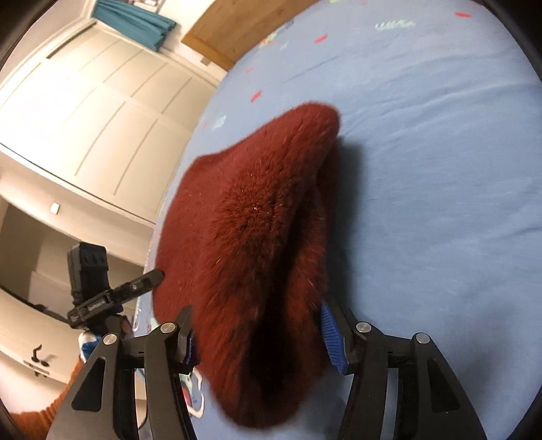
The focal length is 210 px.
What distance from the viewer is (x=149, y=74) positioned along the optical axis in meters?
1.128

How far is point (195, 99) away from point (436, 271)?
1871 mm

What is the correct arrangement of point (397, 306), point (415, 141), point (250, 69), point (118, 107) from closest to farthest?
point (397, 306) → point (415, 141) → point (250, 69) → point (118, 107)

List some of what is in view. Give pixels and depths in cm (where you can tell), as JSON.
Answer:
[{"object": "wooden headboard", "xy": [250, 24]}, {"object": "blue sheet", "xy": [440, 169], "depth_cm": 9.7}]

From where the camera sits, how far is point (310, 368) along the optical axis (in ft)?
0.297

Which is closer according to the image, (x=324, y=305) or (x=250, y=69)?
(x=324, y=305)

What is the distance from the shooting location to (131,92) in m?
1.035

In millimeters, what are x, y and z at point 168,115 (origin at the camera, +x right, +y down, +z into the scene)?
(-733, -850, 1250)

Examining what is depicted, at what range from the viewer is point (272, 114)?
0.300 meters

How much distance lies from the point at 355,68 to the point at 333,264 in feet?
0.841

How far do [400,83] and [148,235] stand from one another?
5.698 feet

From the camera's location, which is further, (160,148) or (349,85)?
(160,148)

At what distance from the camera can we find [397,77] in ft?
0.465

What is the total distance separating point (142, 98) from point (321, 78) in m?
1.514

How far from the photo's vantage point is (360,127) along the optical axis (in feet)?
0.527

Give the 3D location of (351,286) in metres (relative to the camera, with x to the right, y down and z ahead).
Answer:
(0.051, 0.034, 0.119)

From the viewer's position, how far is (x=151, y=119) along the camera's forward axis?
115.4 cm

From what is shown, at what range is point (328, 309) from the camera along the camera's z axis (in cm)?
9.2
